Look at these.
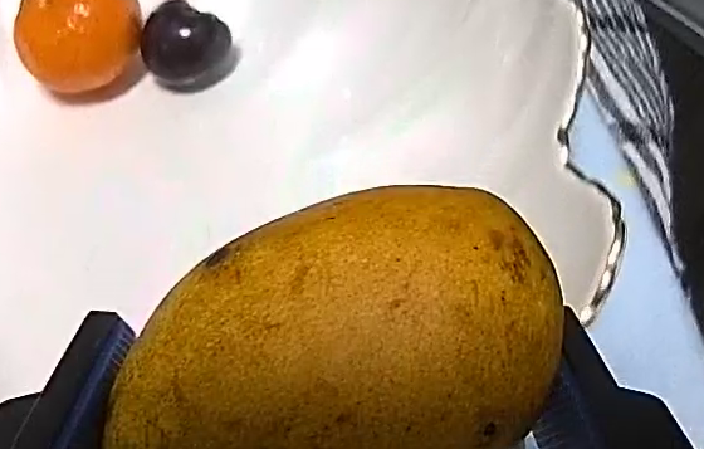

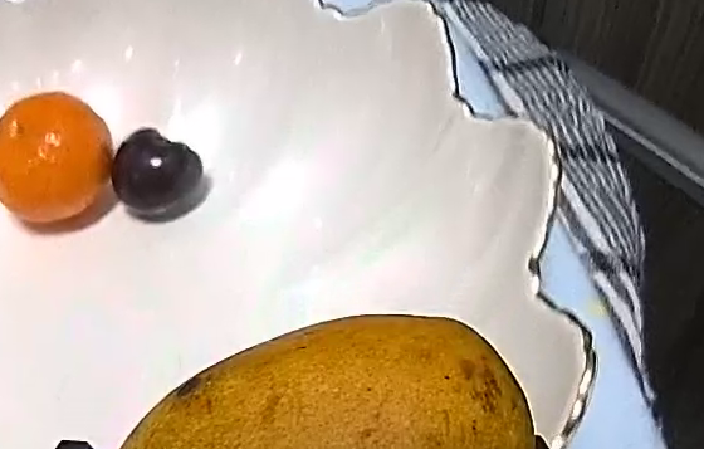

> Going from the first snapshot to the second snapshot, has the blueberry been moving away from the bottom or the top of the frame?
the top
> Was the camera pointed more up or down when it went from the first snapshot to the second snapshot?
up
